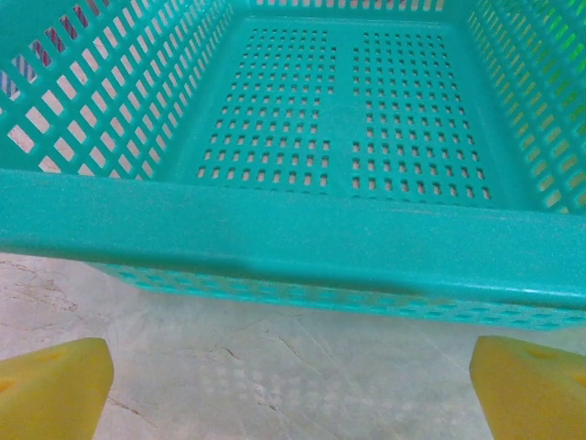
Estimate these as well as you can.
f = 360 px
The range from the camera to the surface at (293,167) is 20.9 centimeters.
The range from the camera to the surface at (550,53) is 19.3 centimeters.
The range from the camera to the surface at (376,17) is 31.9 centimeters.
